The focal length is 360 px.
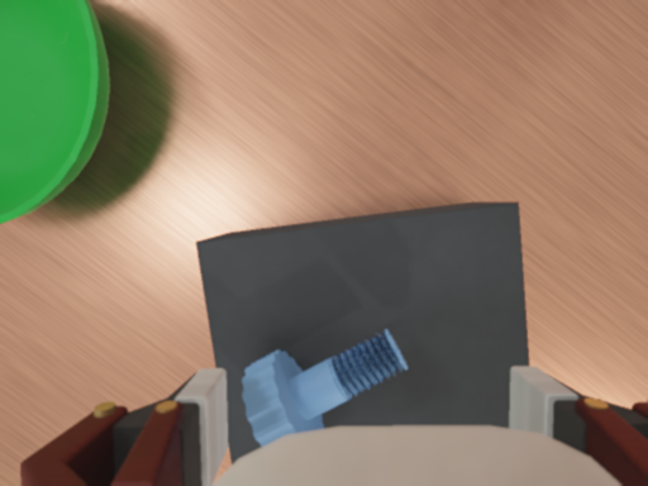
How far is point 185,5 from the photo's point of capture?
0.184 meters

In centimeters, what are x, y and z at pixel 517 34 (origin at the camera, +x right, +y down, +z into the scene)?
(9.7, -10.5, 18.1)

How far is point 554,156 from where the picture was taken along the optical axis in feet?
0.614

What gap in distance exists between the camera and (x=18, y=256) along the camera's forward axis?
20.0cm

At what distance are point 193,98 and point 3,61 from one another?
0.321 feet

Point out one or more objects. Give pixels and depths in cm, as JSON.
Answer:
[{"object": "box", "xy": [370, 289], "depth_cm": 14.6}, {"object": "bolt", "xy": [314, 389], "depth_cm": 12.4}]

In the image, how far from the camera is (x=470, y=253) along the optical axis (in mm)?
144

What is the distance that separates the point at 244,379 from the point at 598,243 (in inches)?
7.53

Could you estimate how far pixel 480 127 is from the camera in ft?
0.612

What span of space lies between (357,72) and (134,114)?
4.68 inches

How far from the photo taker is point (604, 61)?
182 millimetres

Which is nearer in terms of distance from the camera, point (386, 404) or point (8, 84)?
point (386, 404)

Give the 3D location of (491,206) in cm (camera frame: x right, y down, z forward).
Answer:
(6.6, -1.4, 14.1)

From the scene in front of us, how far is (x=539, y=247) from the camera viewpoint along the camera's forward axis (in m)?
0.193

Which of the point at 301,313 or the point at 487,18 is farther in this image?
the point at 487,18

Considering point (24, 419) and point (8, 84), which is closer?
point (8, 84)

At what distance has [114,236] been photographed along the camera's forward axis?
0.649 feet

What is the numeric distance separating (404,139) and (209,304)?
0.412ft
